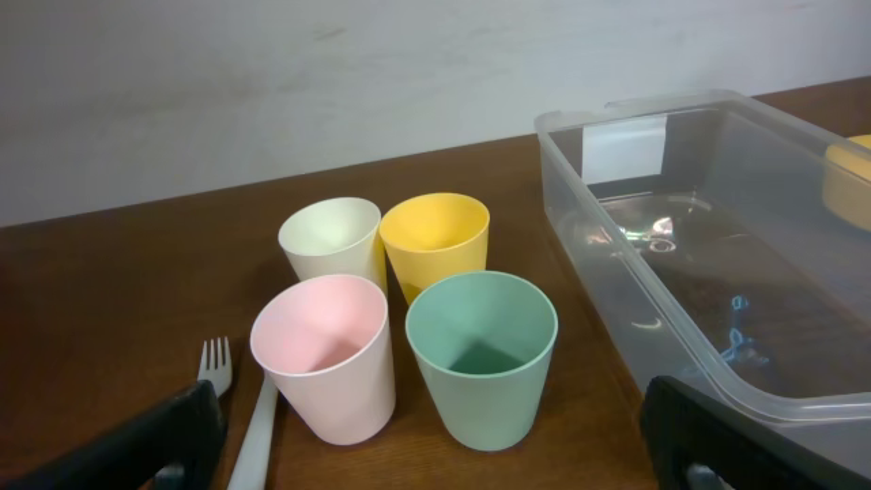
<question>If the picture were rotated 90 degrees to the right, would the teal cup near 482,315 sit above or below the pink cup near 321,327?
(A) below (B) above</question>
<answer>A</answer>
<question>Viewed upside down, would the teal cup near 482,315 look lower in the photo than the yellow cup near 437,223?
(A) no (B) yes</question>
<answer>A</answer>
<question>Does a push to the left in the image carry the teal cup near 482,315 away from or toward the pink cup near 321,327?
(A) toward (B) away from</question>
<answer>A</answer>
